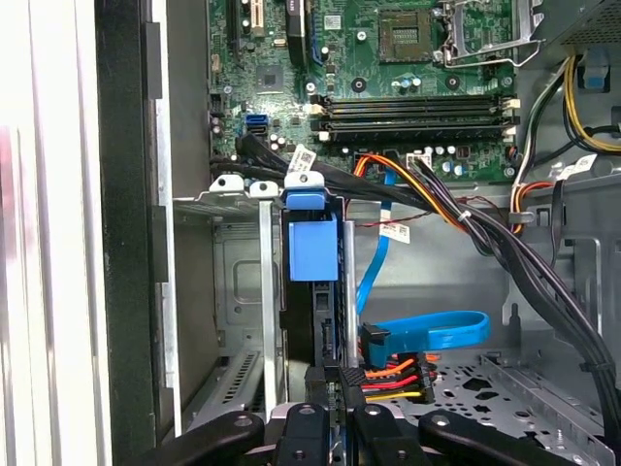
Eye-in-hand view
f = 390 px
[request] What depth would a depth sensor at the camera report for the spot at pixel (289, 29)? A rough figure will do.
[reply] Around 243 millimetres.
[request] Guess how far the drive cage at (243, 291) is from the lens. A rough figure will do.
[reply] Around 325 millimetres.
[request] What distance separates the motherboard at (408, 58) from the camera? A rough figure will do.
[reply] Around 307 millimetres.
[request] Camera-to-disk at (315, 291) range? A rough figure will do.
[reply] Around 174 millimetres.
